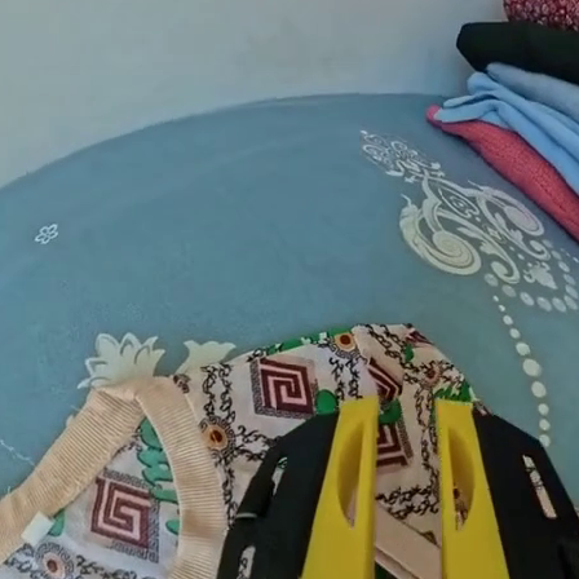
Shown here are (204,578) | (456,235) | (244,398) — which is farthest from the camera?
(456,235)

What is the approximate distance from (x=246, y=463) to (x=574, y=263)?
16.58 inches

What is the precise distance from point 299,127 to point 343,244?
0.196 m

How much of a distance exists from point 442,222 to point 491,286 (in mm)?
83

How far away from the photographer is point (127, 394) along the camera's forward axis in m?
0.183

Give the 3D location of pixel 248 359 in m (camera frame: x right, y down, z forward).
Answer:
(-0.024, 0.039, 0.214)

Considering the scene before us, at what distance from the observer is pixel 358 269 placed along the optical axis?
0.277m

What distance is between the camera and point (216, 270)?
25.6 cm

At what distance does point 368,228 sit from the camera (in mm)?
313

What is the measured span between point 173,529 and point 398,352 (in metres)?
0.170

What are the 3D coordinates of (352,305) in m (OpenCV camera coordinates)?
(0.043, 0.010, 0.253)

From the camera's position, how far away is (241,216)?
29.7cm

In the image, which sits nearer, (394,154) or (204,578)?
(204,578)

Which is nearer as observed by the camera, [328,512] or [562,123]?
[328,512]

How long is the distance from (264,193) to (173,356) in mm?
165

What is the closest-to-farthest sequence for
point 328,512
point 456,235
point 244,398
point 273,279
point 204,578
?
point 328,512 < point 204,578 < point 244,398 < point 273,279 < point 456,235

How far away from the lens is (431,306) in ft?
0.865

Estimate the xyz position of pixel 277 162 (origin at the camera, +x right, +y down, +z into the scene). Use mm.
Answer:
(-16, -122, 359)

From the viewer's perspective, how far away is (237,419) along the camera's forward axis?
0.629 ft

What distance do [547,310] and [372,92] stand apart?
41.3 cm

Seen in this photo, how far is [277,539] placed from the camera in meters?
0.067

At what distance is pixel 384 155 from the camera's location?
1.335 feet

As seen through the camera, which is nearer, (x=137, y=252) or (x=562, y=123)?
(x=137, y=252)
